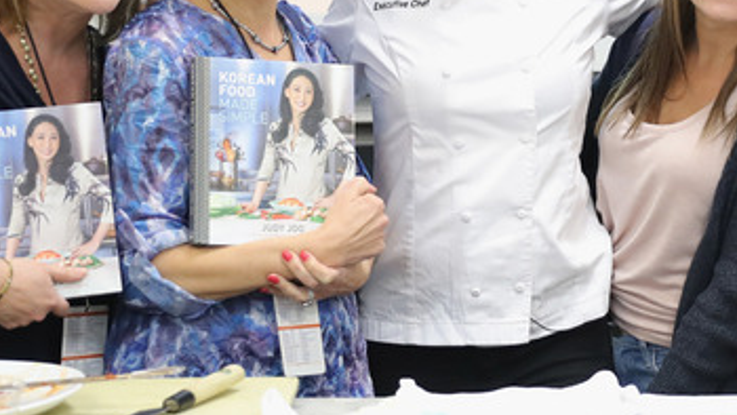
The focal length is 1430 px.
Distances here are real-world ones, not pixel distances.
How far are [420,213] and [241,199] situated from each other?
0.39 m

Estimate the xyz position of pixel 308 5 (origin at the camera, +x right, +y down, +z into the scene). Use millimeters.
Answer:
(-153, -518, 3699)

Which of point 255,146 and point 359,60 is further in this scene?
point 359,60

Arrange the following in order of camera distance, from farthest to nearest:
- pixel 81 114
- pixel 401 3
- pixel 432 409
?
pixel 401 3
pixel 81 114
pixel 432 409

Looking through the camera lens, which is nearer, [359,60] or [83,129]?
[83,129]

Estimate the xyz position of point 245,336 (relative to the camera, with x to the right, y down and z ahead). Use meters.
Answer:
(-0.16, 0.17, 1.95)

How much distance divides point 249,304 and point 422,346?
16.0 inches

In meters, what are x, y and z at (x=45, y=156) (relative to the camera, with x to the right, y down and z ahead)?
(-0.40, -0.07, 1.88)

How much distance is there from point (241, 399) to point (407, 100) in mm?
728

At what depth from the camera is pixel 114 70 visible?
197 centimetres

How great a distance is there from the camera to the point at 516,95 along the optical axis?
2.17 m

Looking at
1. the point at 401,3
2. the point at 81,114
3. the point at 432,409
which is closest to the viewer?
the point at 432,409

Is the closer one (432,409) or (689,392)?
(432,409)

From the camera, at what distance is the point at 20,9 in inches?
78.6

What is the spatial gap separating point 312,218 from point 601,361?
22.5 inches

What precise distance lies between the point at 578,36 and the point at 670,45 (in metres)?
0.15

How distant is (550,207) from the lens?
2.19 metres

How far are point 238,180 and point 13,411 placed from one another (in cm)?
54

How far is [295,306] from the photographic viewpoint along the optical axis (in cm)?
197

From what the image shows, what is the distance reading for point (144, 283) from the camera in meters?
1.91

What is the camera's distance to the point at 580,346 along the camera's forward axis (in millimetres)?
2234

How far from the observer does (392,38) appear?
2.22m

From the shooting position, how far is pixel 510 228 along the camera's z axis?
85.9 inches
